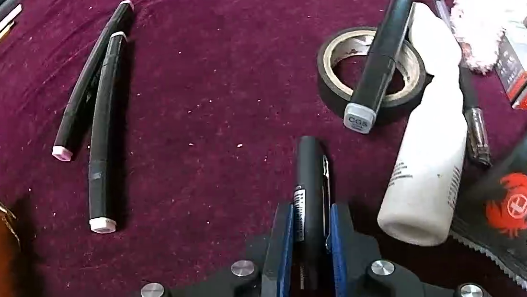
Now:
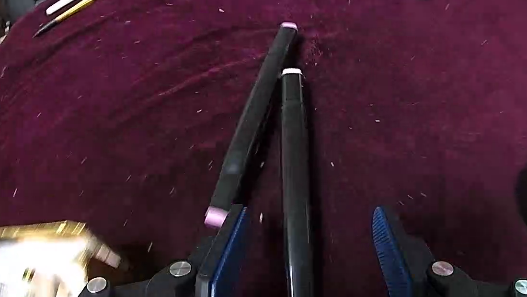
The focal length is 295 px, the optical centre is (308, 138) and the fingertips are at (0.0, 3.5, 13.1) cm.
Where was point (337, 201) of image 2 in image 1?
[138, 122]
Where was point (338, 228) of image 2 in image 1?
[137, 145]
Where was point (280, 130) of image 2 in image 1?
[101, 78]
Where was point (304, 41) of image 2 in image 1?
[140, 11]
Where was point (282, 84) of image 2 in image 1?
[108, 45]
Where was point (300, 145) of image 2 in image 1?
[108, 83]
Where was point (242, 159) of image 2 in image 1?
[74, 106]
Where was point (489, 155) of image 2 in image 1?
[287, 52]
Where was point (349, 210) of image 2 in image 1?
[146, 127]
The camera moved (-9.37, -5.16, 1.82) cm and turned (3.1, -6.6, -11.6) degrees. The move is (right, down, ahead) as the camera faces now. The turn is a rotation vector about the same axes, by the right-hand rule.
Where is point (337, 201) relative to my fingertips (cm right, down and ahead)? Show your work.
Match in image 1: (138, 122)
Lens distortion: too large to triangulate
Estimated depth ≈ 14.6 cm
Right of the camera = (x - centre x) × depth / focal length = (337 - 308) × 14.6 / 295 = 1.4 cm
Down from the camera = (y - centre y) × depth / focal length = (201 - 138) × 14.6 / 295 = 3.1 cm
Offset = (right, down, depth) - fingertips = (1.4, 3.1, 14.6) - (0.0, 3.5, 13.1) = (1.4, -0.4, 1.5) cm
If I closed now, would that point be between the fingertips? no
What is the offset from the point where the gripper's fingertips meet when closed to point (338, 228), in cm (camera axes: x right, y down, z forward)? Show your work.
Match in image 1: (137, 145)
Lens distortion: too large to triangulate
Estimated depth ≈ 13.9 cm
Right of the camera ≈ 1.5 cm
Down from the camera ≈ 4.4 cm
Offset = (right, down, depth) - fingertips = (1.5, 4.4, 13.9) - (0.0, 3.5, 13.1) = (1.5, 0.9, 0.8) cm
If I closed now, would that point be between the fingertips? maybe
